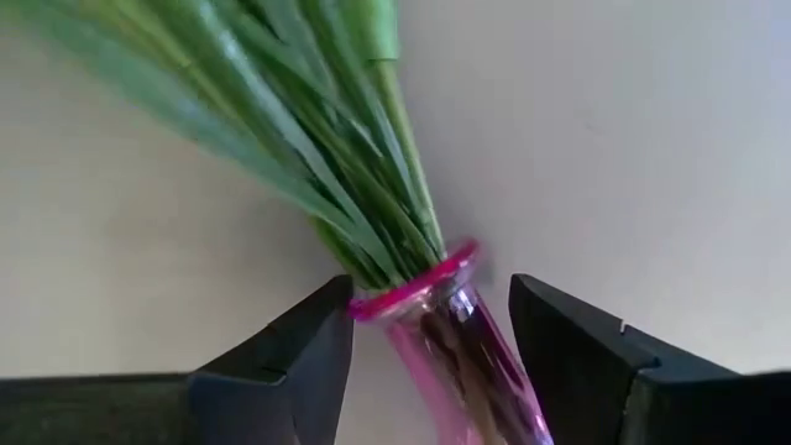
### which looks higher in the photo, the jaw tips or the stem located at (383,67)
The stem located at (383,67).

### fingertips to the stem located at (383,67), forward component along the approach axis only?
0.2 in.

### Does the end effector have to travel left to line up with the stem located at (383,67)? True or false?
True.

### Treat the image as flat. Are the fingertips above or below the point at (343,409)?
Above.

